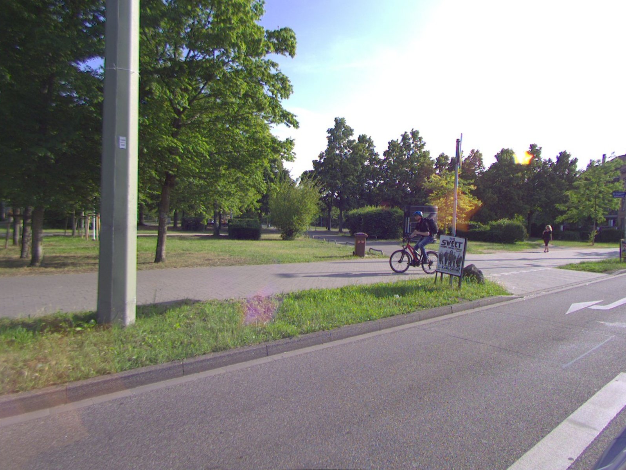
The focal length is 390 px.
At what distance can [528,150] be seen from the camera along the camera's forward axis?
177ft

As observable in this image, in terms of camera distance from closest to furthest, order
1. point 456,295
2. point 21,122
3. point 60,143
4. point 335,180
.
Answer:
point 456,295, point 21,122, point 60,143, point 335,180

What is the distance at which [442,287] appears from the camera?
8.52m

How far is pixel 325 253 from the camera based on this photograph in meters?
15.7

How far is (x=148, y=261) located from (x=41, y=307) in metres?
6.05

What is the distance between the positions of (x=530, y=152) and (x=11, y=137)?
59.6m

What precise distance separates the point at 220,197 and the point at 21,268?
4.94 m

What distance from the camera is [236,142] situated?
37.0 feet

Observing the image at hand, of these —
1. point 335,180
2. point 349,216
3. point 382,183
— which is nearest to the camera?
point 349,216

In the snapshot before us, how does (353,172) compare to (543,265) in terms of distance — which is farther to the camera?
(353,172)

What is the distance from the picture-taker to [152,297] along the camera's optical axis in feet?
20.7

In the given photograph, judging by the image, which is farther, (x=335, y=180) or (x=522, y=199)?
(x=522, y=199)

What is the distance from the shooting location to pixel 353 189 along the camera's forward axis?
47625 millimetres

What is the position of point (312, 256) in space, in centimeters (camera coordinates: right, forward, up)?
(-1, 1368, -74)

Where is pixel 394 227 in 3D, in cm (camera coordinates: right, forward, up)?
(678, 3205, 57)

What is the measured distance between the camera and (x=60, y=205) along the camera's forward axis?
9357 mm

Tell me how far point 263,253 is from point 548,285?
940 centimetres

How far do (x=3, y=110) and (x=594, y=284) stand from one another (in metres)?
15.0

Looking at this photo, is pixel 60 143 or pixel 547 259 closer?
pixel 60 143

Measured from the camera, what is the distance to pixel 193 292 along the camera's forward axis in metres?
7.13

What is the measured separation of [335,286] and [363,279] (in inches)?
55.5

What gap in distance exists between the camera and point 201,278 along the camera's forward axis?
8.60 metres

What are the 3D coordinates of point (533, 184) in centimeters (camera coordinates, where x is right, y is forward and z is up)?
(3451, 5934, 760)
